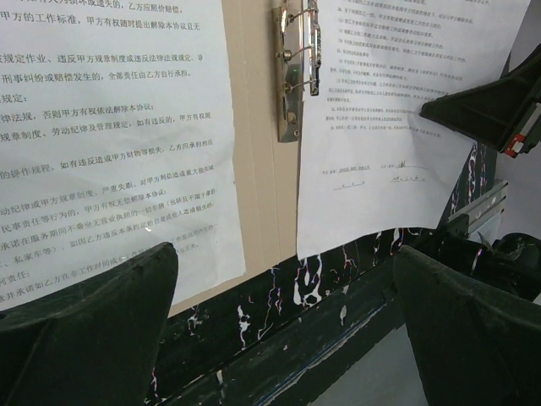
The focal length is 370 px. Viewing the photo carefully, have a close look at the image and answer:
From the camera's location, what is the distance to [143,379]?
116 mm

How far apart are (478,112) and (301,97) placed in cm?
17.8

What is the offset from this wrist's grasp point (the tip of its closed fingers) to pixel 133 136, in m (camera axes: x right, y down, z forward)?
(-0.085, -0.058, 0.068)

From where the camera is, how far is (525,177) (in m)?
0.68

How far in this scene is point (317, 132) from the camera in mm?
318

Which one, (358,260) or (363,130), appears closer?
(363,130)

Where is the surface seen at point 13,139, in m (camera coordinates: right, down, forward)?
(-0.123, -0.031, 0.181)

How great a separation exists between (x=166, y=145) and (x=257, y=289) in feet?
0.48

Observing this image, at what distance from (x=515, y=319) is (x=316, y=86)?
0.813 feet

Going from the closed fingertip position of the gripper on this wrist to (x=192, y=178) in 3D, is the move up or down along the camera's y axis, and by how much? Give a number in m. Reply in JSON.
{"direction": "up", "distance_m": 0.036}

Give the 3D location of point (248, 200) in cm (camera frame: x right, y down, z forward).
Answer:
(-1.7, -0.2, 28.4)

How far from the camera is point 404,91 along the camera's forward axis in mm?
391

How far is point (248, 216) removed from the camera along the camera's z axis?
0.29 metres

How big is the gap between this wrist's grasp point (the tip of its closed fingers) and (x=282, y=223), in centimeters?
16.5

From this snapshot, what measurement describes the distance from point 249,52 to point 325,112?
9.2 cm

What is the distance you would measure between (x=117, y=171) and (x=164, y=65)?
6.8 centimetres

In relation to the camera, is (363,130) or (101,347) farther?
(363,130)

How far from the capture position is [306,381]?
1.282 ft

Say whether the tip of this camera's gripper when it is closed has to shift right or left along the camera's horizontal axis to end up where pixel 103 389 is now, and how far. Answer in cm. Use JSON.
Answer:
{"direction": "left", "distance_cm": 4.7}

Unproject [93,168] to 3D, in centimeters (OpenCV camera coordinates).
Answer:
(-9.8, -1.9, 20.7)

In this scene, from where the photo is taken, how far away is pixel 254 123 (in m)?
0.27

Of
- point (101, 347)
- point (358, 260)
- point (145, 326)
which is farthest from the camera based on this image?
point (358, 260)

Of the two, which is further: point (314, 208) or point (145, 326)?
point (314, 208)

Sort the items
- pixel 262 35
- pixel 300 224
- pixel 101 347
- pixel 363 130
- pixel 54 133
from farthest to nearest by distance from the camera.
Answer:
1. pixel 363 130
2. pixel 300 224
3. pixel 262 35
4. pixel 54 133
5. pixel 101 347

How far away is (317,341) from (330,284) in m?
0.07

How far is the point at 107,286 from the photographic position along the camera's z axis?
3.85 inches

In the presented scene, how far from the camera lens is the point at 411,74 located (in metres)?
0.39
